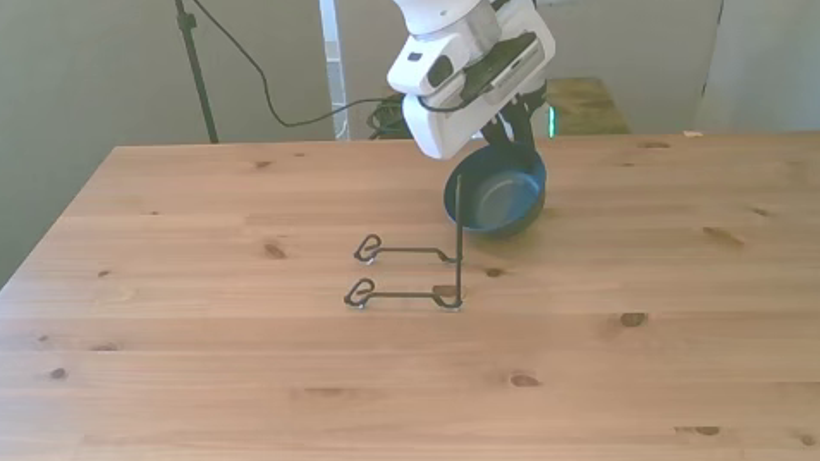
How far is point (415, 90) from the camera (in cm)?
67.0
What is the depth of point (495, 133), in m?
0.761
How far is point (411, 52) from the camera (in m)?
0.696
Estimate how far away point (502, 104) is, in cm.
75.4
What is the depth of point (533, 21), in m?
0.744
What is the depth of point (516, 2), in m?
0.743
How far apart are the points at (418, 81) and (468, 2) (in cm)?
9.1
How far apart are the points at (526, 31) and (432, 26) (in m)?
0.135
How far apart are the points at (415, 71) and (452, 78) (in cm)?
4.1
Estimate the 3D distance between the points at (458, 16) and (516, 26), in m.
0.096
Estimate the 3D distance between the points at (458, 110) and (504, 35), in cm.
9.7
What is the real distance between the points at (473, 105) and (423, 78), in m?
0.083
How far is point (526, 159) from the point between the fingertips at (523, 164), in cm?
1.6
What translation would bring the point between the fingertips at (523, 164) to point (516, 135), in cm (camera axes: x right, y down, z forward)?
-1.3, -3.2, -3.2
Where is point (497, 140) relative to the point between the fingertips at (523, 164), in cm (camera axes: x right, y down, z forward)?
-3.5, -2.6, -3.2
